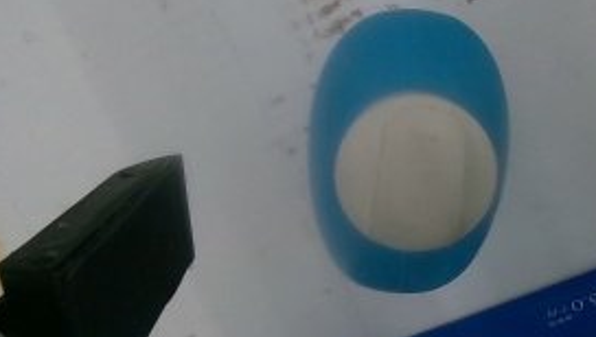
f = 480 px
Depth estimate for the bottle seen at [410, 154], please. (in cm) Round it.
9 centimetres
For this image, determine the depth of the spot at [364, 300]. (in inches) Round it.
12 inches
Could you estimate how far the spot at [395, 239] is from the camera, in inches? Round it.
4 inches
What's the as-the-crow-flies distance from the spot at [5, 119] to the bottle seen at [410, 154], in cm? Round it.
30 centimetres
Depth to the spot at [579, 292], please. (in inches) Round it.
11 inches
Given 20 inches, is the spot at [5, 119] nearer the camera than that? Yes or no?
yes
